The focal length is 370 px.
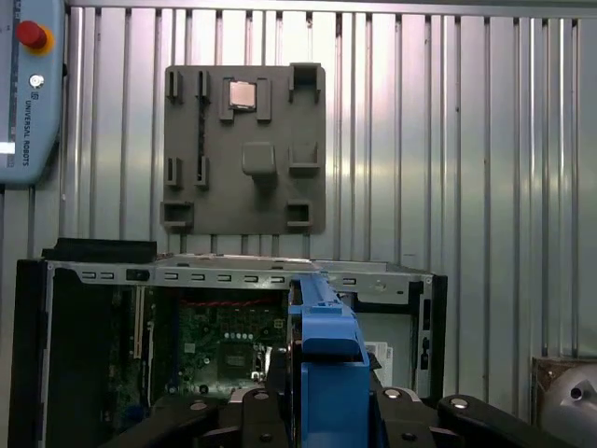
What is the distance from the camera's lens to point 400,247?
48.6 cm

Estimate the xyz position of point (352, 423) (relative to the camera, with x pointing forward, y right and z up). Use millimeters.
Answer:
(115, 17, -61)

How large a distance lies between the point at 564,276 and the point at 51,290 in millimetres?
593

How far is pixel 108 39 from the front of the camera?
48.5 cm

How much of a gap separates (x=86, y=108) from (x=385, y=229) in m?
0.424

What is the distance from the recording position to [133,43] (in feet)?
1.594

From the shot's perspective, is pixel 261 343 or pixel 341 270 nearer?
pixel 341 270

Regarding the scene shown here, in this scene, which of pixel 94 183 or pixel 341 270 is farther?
pixel 94 183

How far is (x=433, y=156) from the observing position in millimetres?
490

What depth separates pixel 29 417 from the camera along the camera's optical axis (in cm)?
30.2

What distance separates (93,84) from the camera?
19.09 inches

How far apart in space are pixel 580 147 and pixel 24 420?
2.269 feet

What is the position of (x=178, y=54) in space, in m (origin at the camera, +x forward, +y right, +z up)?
(0.487, -0.156, 0.230)

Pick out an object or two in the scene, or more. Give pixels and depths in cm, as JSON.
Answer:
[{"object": "small processor chip", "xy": [243, 93], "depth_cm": 46.9}, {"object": "grey fixture plate", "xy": [215, 200], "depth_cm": 47.4}]

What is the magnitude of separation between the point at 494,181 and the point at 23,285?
537 millimetres

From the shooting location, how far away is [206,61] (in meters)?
0.487

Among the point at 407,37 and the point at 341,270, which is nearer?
the point at 341,270

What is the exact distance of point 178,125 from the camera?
475 mm
